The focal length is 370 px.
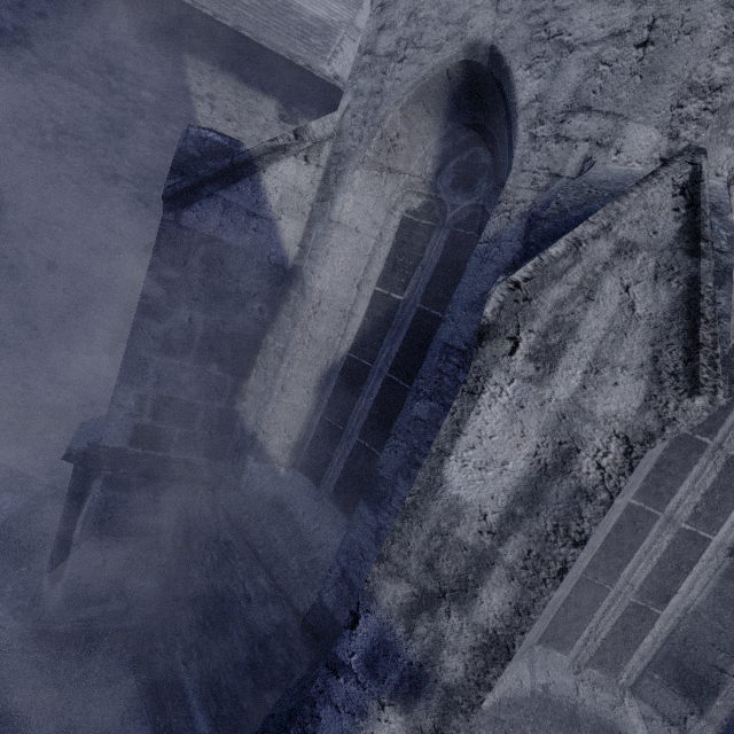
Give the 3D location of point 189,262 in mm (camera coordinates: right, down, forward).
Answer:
(-1543, -914, 3195)

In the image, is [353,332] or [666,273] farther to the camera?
[353,332]

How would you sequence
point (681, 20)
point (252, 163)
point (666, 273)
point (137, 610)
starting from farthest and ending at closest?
point (137, 610) > point (252, 163) > point (681, 20) > point (666, 273)

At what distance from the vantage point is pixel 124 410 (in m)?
3.44

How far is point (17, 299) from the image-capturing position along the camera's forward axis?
6.00m

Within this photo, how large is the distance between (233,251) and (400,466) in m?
2.36

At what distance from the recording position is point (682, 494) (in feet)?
8.14

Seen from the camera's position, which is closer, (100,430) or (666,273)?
(666,273)

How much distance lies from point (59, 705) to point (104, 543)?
1.43 metres

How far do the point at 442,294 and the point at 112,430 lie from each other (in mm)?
3276

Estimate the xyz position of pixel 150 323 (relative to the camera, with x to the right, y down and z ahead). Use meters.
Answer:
(-1.92, -0.38, 3.26)

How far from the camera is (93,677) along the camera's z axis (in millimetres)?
3633

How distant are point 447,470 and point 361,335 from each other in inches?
90.4

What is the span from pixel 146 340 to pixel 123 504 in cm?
170

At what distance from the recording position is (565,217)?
139cm

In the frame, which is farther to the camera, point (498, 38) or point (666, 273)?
point (498, 38)

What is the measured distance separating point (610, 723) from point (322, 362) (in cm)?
349

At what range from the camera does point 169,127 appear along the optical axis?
18.5 feet

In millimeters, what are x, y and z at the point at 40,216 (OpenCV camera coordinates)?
(-5095, -2355, 5730)

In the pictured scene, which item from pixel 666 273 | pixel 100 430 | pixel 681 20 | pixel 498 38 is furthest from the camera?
pixel 100 430

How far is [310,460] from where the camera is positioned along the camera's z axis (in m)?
3.55

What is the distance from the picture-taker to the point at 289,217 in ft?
10.9

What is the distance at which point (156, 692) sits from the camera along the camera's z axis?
386cm
